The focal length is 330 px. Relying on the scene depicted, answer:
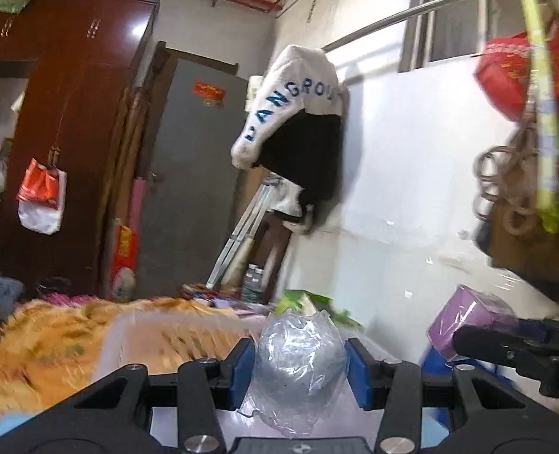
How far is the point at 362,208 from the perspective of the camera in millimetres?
1242

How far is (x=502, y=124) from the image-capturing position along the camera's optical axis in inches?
28.74

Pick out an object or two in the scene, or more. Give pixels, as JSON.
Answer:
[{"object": "crumpled clear plastic packet", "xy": [299, 369]}]

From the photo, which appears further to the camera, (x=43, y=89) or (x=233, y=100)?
(x=233, y=100)

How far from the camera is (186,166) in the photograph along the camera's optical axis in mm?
2543

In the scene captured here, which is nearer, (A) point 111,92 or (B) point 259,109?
(B) point 259,109

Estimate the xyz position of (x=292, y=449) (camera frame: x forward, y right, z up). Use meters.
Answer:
(0.056, 0.002, -0.045)

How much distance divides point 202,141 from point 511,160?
237.4 cm

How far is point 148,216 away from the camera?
2.462m

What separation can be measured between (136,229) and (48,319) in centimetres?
160.4

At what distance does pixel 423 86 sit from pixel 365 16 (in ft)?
2.370

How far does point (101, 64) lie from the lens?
1863 millimetres

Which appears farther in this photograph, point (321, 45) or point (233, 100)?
point (233, 100)

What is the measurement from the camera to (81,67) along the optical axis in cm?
180.2

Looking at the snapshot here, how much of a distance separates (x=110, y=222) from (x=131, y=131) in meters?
0.725

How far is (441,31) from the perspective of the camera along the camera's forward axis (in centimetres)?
105.7

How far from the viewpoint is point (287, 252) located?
171.9 centimetres

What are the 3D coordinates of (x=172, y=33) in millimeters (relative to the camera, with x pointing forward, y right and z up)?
(2470, -957, 1746)
